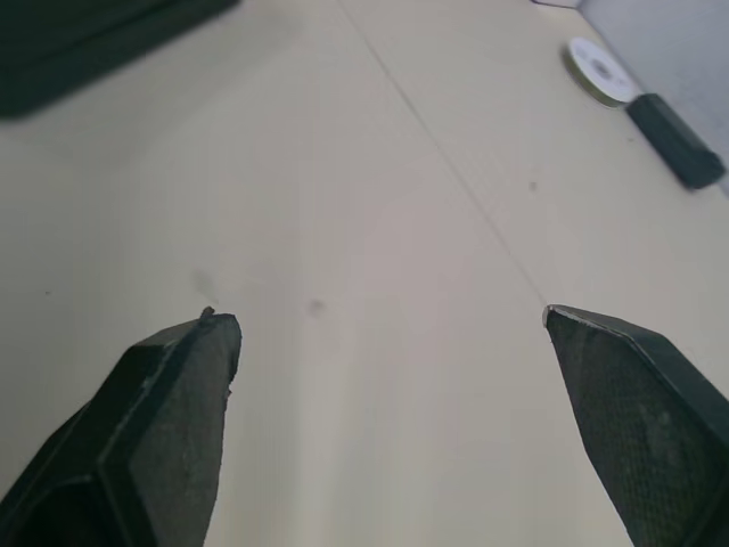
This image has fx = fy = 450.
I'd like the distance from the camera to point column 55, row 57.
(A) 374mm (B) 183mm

(B)

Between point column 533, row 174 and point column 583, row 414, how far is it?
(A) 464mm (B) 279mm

(B)

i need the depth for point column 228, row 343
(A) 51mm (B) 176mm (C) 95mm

(C)

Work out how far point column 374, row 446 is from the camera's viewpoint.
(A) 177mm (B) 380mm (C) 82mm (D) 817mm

(A)

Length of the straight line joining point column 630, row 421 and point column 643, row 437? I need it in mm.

3mm.

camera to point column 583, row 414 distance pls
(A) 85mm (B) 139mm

(A)

